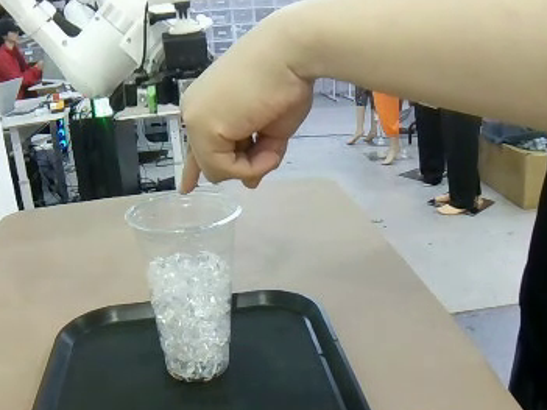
Query: Who's closer to the camera, the surface at (208,342) or the surface at (321,148)?
Result: surface at (208,342)
Query: Report the depth value at the cup at pixel (192,284). (Unit: centimeters) Just the number.
Result: 41.9
Query: distance from camera to the surface at (396,348), in centimeters? Just the number.
Result: 47.8
Query: What's the depth to the surface at (307,55), in centimeters? Just the number.
Result: 33.4
Query: what is distance between the cup at pixel (192,284) and the surface at (321,148)
(Unit: centimeters) Just the number.
Result: 439.3
